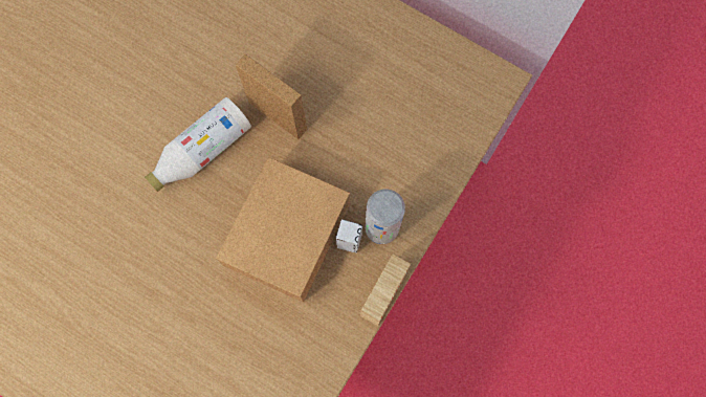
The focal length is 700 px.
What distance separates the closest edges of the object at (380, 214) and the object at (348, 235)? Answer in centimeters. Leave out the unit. 0.7
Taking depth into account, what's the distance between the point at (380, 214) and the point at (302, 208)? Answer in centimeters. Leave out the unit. 13.4
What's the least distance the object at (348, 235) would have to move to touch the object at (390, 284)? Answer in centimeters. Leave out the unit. 5.2
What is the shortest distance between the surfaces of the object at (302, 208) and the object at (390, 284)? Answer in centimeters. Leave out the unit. 8.7
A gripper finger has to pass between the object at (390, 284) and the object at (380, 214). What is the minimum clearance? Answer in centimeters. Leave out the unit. 2.9
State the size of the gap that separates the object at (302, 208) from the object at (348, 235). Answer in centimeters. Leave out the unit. 0.7
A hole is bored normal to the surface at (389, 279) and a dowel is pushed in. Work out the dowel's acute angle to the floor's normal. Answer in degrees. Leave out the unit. 0
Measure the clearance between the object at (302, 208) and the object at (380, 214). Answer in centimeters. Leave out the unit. 3.5
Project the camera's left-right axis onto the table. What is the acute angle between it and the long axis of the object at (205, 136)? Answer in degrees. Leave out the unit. 43
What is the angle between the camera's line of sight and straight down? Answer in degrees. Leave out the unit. 15
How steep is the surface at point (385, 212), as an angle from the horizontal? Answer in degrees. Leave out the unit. 0
